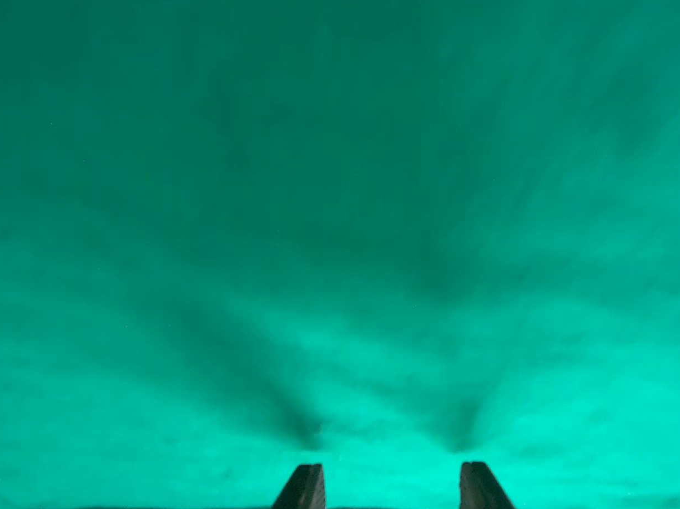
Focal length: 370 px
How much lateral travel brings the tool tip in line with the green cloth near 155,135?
31 mm to the left

